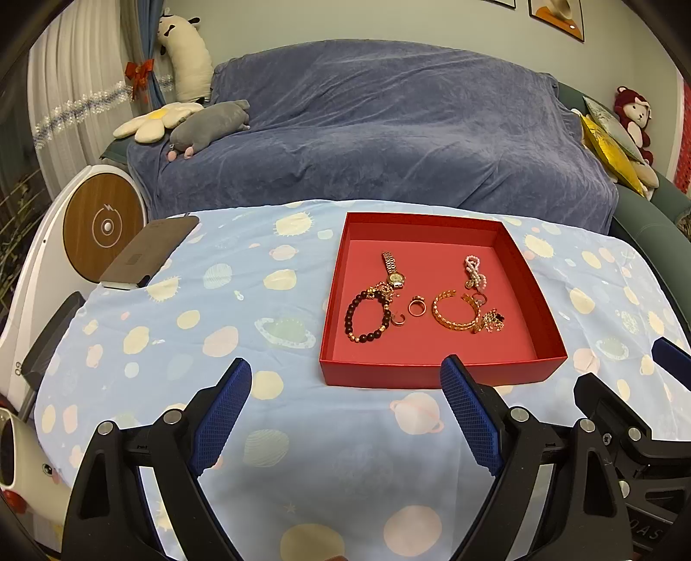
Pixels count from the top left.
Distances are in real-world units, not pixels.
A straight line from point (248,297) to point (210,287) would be 7.0 centimeters long.
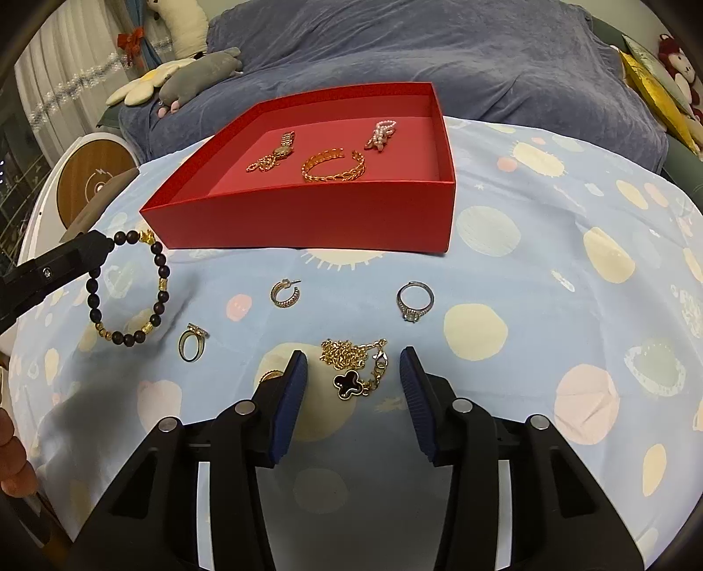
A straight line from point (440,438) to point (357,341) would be 7.5 centimeters long.
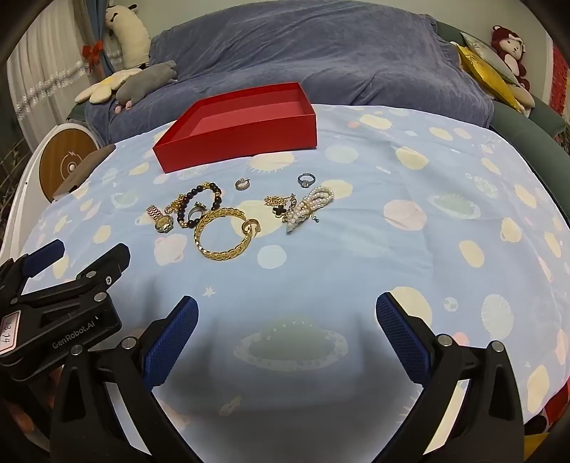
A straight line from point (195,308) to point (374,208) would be 18.5 centimeters long.
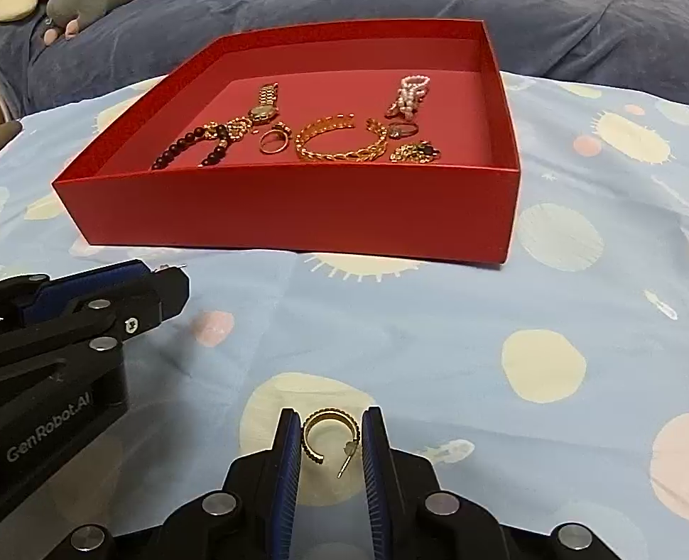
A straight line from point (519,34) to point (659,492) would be 76.5 centimeters long.
